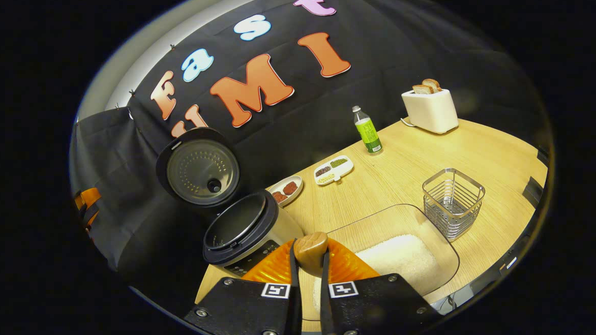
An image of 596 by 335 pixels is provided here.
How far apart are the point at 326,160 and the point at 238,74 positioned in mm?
702

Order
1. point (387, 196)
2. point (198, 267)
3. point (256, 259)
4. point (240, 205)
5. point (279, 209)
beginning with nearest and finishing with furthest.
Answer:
point (256, 259) < point (279, 209) < point (387, 196) < point (240, 205) < point (198, 267)

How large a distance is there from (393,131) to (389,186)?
1.389 ft

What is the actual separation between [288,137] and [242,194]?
46.1 cm

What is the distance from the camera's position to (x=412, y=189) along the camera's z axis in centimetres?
33.1

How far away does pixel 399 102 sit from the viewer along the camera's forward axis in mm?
694

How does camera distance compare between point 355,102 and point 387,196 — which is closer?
point 387,196

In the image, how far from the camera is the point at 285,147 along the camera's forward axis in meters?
0.87

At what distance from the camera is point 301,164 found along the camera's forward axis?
90.9 centimetres

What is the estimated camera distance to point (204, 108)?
764 millimetres

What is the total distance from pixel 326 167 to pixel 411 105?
0.48m

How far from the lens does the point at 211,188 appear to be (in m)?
0.44

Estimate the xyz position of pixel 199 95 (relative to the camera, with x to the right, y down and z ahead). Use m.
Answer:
(-0.580, -0.469, 0.726)

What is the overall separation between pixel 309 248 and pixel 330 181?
0.51m

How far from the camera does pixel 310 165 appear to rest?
906 millimetres

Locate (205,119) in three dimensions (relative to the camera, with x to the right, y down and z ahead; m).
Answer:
(-0.544, -0.312, 0.799)

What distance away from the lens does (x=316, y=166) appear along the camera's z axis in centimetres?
83.1

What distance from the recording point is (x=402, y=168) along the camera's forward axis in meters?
0.42

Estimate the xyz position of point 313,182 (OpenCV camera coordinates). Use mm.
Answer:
(66, 74, 689)

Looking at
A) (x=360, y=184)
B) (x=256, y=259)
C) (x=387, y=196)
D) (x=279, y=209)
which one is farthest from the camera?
(x=360, y=184)

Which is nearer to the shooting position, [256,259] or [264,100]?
[256,259]

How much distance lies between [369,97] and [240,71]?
2.248ft

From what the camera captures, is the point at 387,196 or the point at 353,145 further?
the point at 353,145
